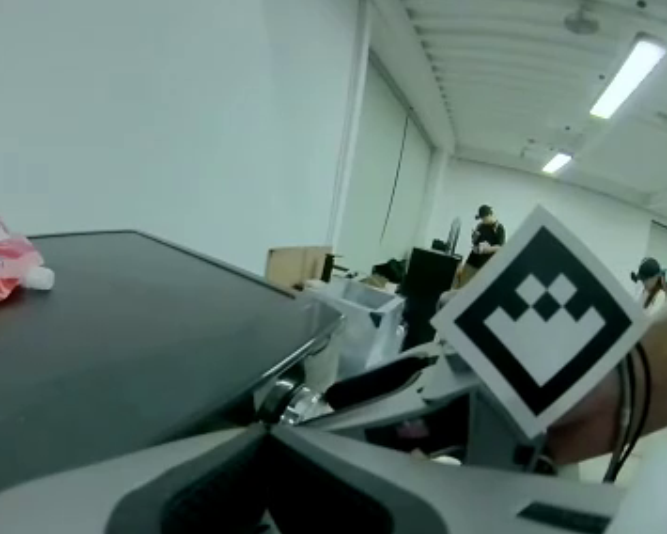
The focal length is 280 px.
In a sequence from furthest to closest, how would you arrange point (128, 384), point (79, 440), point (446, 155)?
1. point (446, 155)
2. point (128, 384)
3. point (79, 440)

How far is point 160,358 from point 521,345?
18.2 centimetres

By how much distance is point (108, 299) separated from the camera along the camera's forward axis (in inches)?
7.60

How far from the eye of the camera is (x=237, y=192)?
1.052 meters

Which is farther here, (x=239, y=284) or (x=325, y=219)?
(x=325, y=219)

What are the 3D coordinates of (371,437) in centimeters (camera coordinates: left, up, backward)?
(-2.2, -8.4, -13.0)

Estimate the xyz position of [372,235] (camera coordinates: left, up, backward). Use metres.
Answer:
(-0.371, 0.289, -2.699)

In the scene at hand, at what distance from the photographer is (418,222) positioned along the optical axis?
4077 mm

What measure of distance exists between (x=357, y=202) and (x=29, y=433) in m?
2.268

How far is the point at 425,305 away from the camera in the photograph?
7.316ft

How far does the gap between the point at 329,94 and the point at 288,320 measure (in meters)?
1.547

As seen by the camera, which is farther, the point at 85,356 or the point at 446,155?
the point at 446,155

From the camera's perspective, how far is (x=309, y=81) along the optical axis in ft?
4.124

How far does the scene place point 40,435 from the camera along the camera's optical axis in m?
0.063

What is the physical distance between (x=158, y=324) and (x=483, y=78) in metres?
3.232

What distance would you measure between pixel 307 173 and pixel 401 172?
5.954 feet

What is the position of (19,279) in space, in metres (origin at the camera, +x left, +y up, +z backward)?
(0.268, -0.006, -0.151)

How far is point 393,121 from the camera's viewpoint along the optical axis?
2.516m

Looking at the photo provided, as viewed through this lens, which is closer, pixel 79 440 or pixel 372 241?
pixel 79 440

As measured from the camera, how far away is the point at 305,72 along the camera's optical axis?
1.216 meters

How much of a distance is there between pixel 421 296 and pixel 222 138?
1.846 metres

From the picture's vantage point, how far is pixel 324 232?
5.781 ft

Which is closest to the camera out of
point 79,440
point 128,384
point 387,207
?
point 79,440
